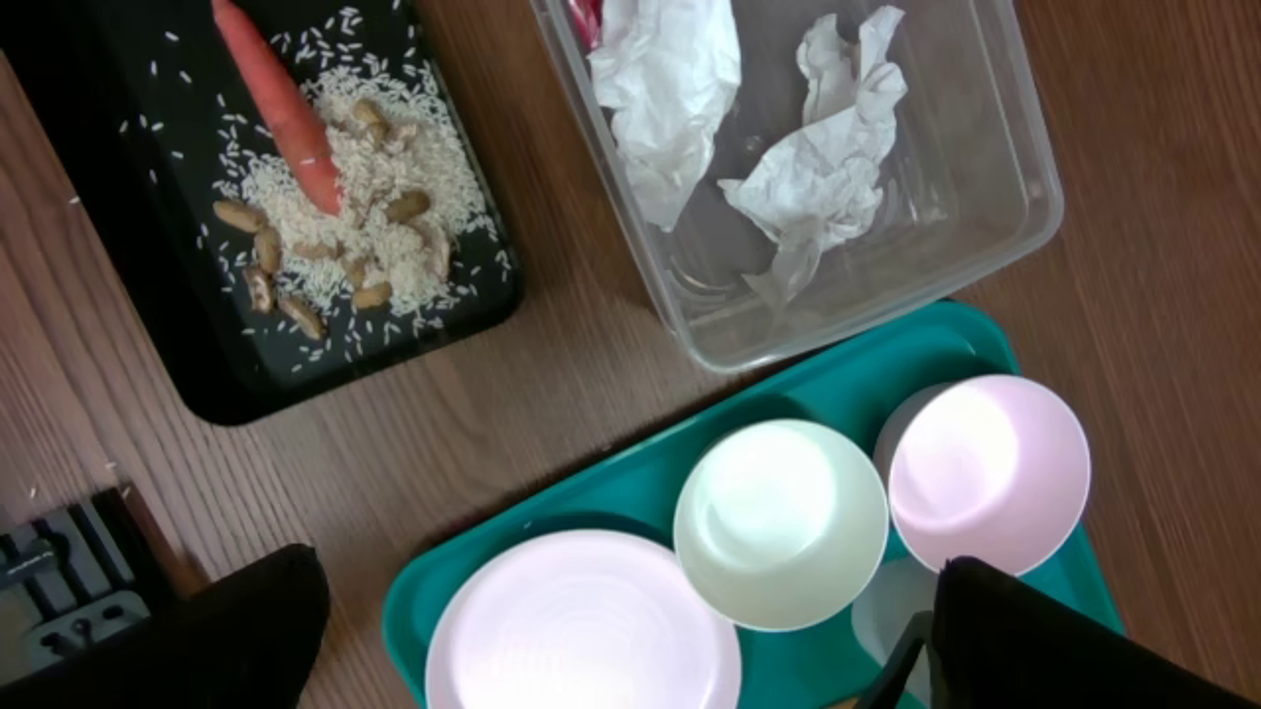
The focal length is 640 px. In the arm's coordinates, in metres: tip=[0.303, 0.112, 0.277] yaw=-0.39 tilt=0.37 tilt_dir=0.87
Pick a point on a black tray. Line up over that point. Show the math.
Black tray: pixel (81, 46)
Going straight down, the gripper lands at: (573, 360)
Offset right in the image: about -0.254 m
Offset up in the image: about 0.165 m
Image right, in the arm's axes = (cos(yaw), sin(yaw)) = (cos(-0.39), sin(-0.39)) = (0.925, -0.380)
Image up, in the arm's axes = (-sin(yaw), cos(yaw)) = (0.380, 0.925)
Move = offset right * image right + offset up * image up = -0.254 * (0.925, -0.380) + 0.165 * (0.380, 0.925) = (-0.172, 0.249) m
Goal = tip + move = (0.303, 0.112) + (-0.172, 0.249) = (0.131, 0.361) m
Length of the move = sqrt((-0.172)^2 + 0.249^2) = 0.303 m
Lined up before the move (within 0.02 m)? 0.303 >= 0.02, so no
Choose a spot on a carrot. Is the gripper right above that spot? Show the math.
Carrot: pixel (290, 119)
Going straight down, the gripper lands at: (573, 360)
Offset right in the image: about -0.144 m
Offset up in the image: about 0.126 m
Image right, in the arm's axes = (cos(yaw), sin(yaw)) = (cos(-0.39), sin(-0.39)) = (0.925, -0.380)
Image up, in the arm's axes = (-sin(yaw), cos(yaw)) = (0.380, 0.925)
Move = offset right * image right + offset up * image up = -0.144 * (0.925, -0.380) + 0.126 * (0.380, 0.925) = (-0.085, 0.171) m
Goal = tip + move = (0.303, 0.112) + (-0.085, 0.171) = (0.218, 0.283) m
Length of the move = sqrt((-0.085)^2 + 0.171^2) = 0.191 m
Lined up (within 0.02 m)? 0.191 >= 0.02, so no
